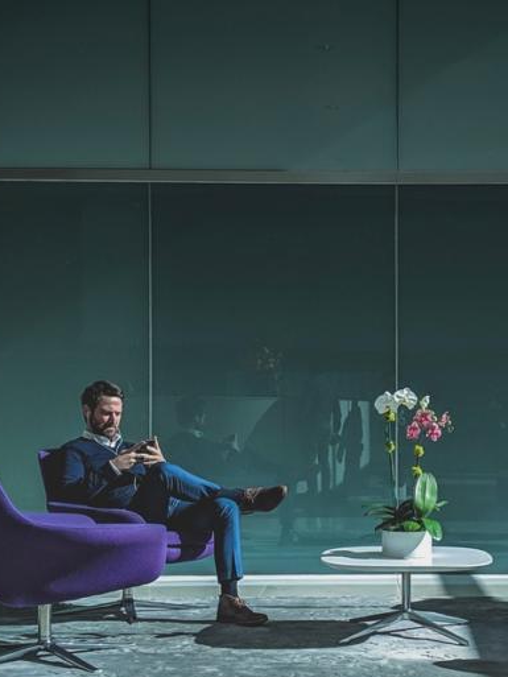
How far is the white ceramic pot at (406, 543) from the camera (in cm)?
471.1
